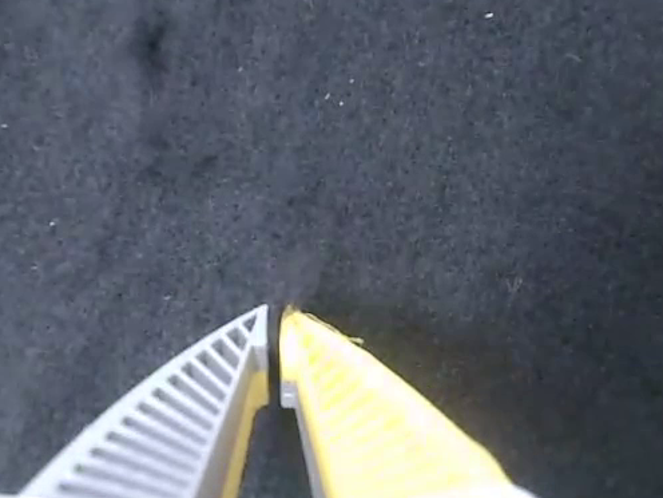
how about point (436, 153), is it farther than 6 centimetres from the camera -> yes
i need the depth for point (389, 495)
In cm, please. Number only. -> 8.3
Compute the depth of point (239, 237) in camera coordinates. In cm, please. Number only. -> 13.8
